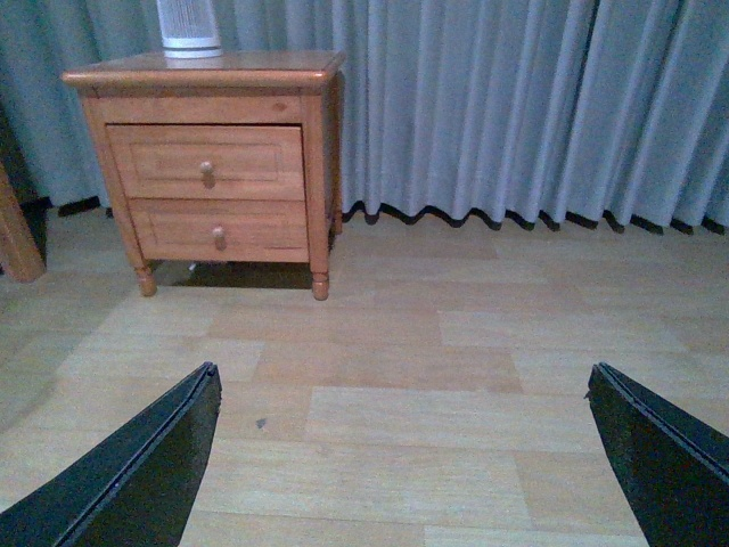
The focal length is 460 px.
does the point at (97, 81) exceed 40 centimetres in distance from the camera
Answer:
yes
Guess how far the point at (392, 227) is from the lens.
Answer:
approximately 141.7 centimetres
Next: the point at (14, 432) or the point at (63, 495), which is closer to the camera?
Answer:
the point at (63, 495)
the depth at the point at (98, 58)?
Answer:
approximately 118.0 centimetres
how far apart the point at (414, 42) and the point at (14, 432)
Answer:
approximately 115.2 centimetres
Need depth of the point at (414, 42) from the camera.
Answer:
approximately 111.0 centimetres
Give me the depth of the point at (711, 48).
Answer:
approximately 103.8 centimetres
